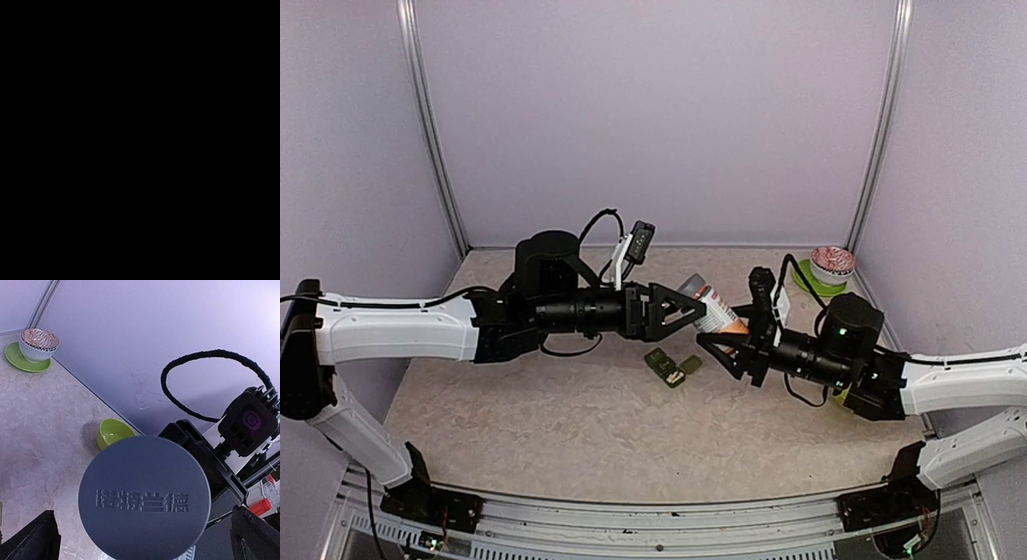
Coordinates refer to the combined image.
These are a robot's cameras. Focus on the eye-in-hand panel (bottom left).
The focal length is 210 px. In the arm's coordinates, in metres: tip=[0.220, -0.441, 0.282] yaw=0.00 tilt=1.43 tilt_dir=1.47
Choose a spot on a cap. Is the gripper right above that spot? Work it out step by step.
Cap: pixel (144, 499)
Spot straight below the gripper: (144, 522)
Error right in the picture ≈ -0.019 m
Error up in the picture ≈ -0.006 m, after correcting for the viewing angle (in raw pixels, the point is above the landing spot)
Picture right, in the arm's axes = (cos(yaw), sin(yaw)) = (cos(0.00), sin(0.00)) = (1.000, 0.000)
Picture up, in the arm's axes = (-sin(yaw), cos(yaw)) = (0.000, 1.000)
Move = error right · picture right + error up · picture up = -0.019 · (1.000, 0.000) + (-0.006) · (0.000, 1.000) = (-0.019, -0.006) m
Target = tip + move = (0.220, -0.441) + (-0.019, -0.006) = (0.201, -0.447) m
Distance to move = √((-0.019)² + (-0.006)²) = 0.01992 m
Lined up (within 0.02 m)? 0.01992 < 0.02, so yes
